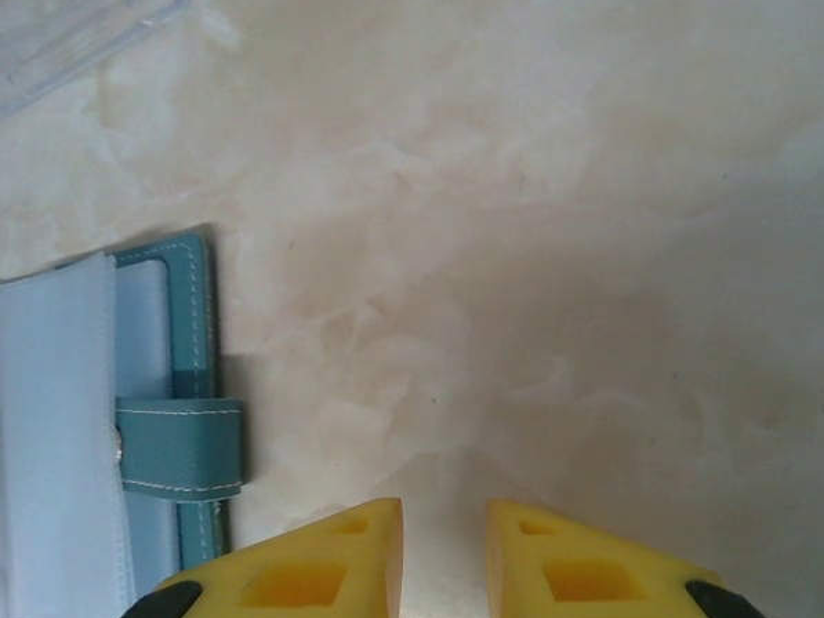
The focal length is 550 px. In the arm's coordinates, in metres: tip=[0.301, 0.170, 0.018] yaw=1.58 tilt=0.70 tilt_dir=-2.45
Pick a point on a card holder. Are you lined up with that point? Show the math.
Card holder: pixel (120, 471)
Spot straight below the gripper: (467, 514)
Offset right in the image: about -0.080 m
Offset up in the image: about 0.003 m
Image right, in the arm's axes = (cos(yaw), sin(yaw)) = (cos(1.58), sin(1.58)) = (-0.009, 1.000)
Image up, in the arm's axes = (-sin(yaw), cos(yaw)) = (-1.000, -0.009)
Move = offset right * image right + offset up * image up = -0.080 * (-0.009, 1.000) + 0.003 * (-1.000, -0.009) = (-0.002, -0.080) m
Target = tip + move = (0.301, 0.170) + (-0.002, -0.080) = (0.299, 0.090) m
Distance to move = sqrt((-0.002)^2 + (-0.080)^2) = 0.080 m
Lined up (within 0.02 m)? 0.080 >= 0.02, so no
